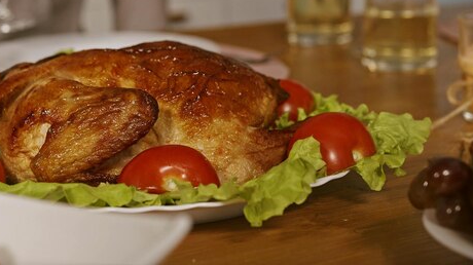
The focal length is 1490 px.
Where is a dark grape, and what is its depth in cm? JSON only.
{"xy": [447, 176], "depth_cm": 78.5}
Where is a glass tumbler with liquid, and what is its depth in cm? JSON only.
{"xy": [400, 24], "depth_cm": 135.7}
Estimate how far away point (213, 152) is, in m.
0.912
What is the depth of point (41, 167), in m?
0.898
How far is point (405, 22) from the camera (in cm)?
135.6
